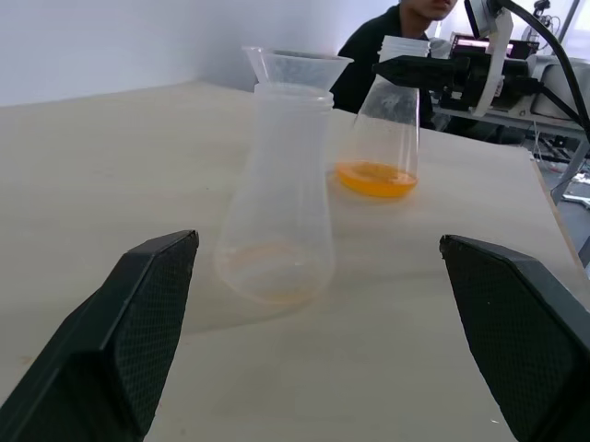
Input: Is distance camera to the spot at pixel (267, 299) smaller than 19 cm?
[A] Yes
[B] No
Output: B
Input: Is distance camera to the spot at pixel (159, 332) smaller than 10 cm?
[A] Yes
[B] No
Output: A
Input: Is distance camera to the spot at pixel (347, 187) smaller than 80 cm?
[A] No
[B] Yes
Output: B
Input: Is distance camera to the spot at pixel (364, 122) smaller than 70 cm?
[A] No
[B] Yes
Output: B
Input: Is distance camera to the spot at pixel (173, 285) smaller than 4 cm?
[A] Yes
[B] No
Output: B
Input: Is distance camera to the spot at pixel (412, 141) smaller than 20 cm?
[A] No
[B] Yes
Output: A
